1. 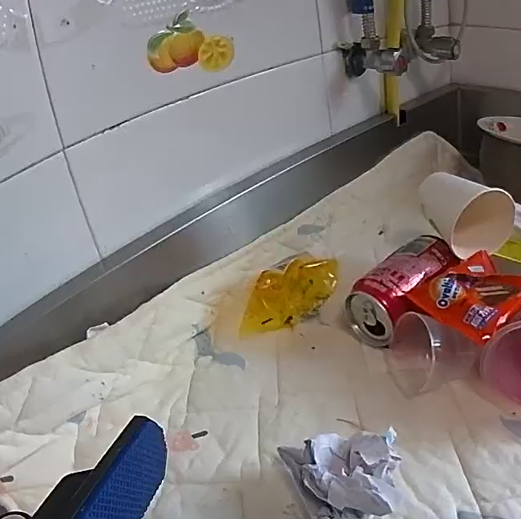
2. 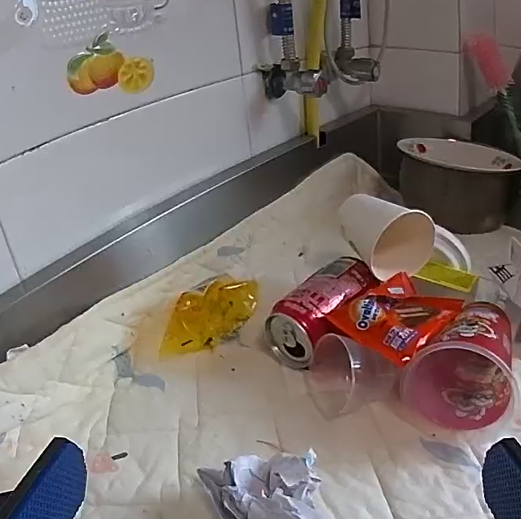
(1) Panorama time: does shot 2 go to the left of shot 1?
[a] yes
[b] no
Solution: b
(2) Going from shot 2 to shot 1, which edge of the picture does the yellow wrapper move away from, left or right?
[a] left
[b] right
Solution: a
